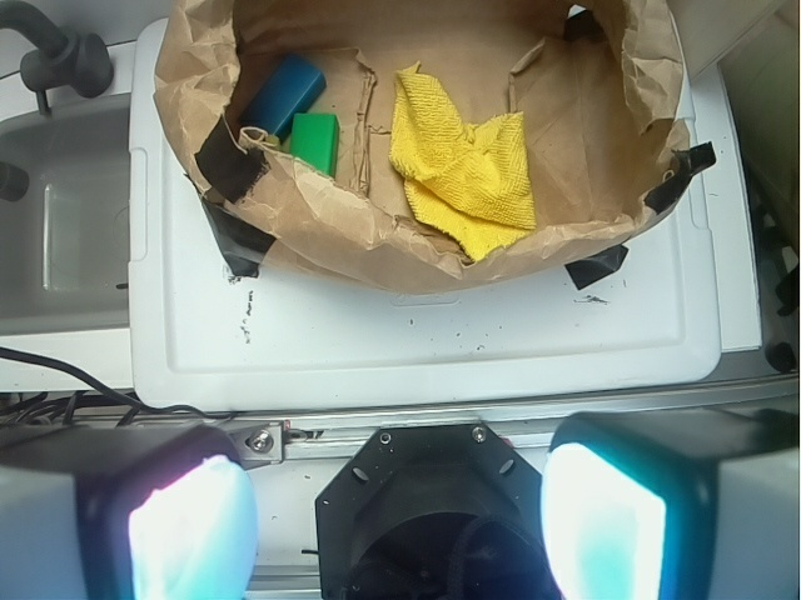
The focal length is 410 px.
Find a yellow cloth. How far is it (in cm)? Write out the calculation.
Position in the image: (463, 169)
Endpoints: (394, 169), (526, 153)
Apparent size = sqrt((526 - 394)^2 + (169 - 153)^2) = 133 px
True size ≈ 8.3 cm
Distance from the camera = focal length * true size / apparent size = 410 * 8.3 / 133 = 25.6 cm
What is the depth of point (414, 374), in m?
0.28
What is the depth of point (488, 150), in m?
0.26
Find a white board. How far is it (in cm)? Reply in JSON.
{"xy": [438, 339], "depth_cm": 27.7}
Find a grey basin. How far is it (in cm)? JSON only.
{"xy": [63, 225], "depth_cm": 33.5}
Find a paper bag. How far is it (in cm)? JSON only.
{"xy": [377, 256], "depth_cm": 16.5}
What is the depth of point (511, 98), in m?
0.28
